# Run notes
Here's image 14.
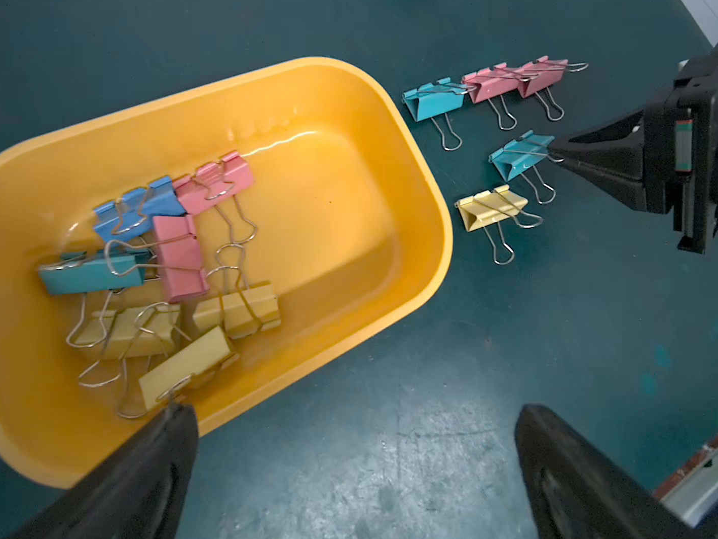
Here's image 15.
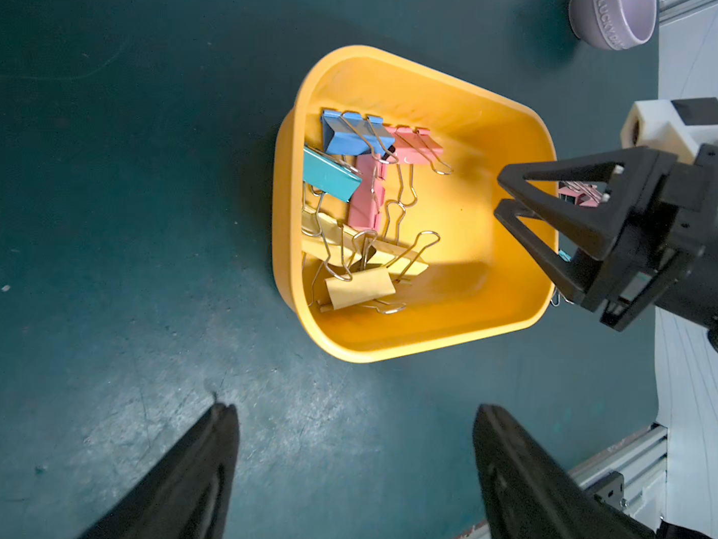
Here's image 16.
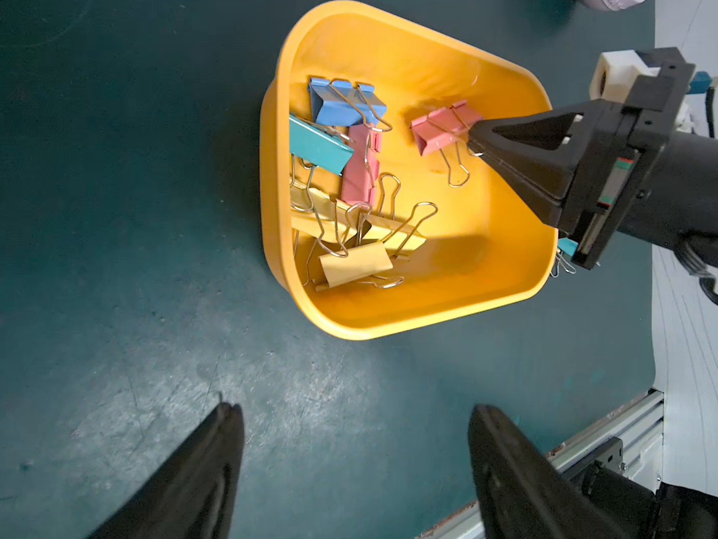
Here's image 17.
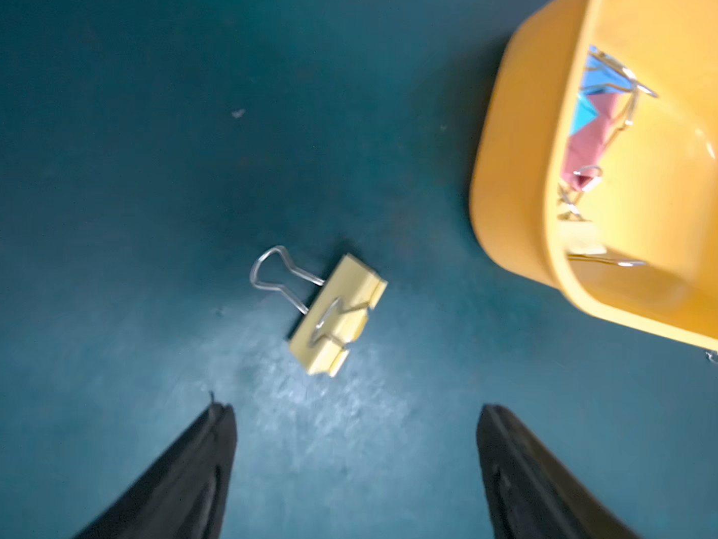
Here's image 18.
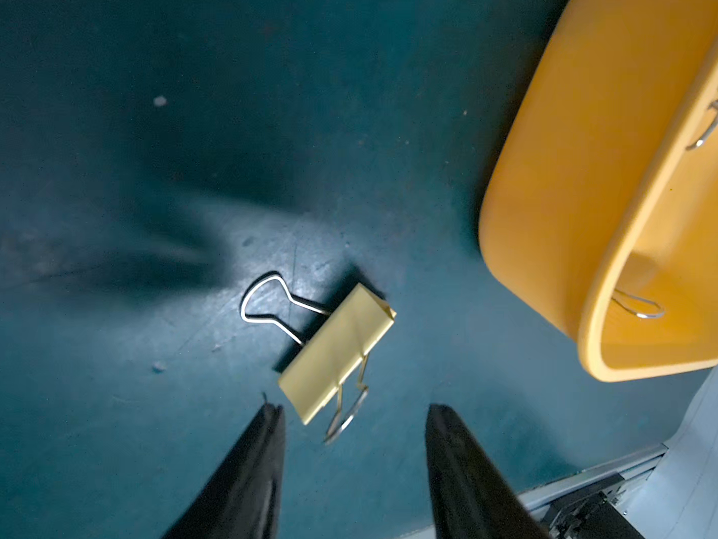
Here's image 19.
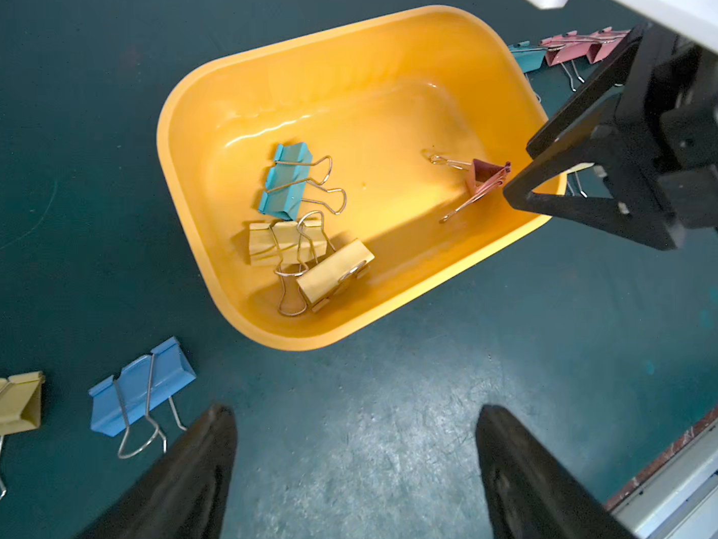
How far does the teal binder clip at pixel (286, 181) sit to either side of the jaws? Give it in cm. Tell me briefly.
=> 5.0cm left, approximately.
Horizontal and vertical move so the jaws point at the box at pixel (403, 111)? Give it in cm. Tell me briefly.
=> 3.9cm right and 4.3cm up, then it's aligned.
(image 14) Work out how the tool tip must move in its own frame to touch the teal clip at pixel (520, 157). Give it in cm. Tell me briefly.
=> Head 13.7cm right, 1.1cm up and 22.0cm forward.
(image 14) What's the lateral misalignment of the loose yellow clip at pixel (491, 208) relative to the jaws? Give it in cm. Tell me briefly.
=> Something like 10.7cm right.
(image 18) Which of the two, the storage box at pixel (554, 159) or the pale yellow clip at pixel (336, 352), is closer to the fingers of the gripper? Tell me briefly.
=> Should be the pale yellow clip.
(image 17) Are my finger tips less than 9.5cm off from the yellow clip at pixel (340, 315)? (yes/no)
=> yes
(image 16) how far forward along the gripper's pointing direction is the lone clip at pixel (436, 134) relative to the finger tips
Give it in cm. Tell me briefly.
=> Around 20.2cm forward.
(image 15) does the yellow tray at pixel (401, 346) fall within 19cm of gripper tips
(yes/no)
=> yes
